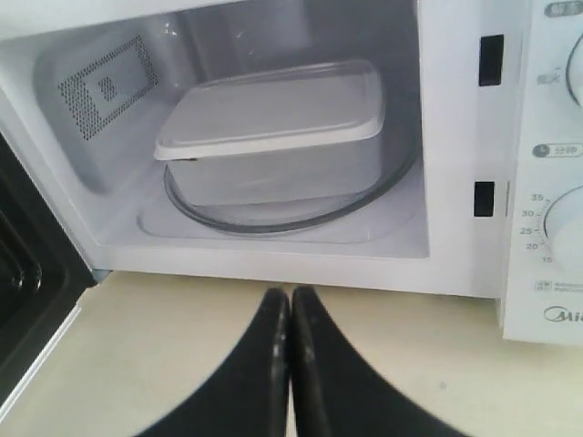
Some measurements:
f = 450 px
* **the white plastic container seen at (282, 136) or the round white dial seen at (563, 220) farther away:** white plastic container
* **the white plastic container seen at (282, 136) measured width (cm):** 17.5
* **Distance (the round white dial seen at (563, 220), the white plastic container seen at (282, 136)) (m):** 0.184
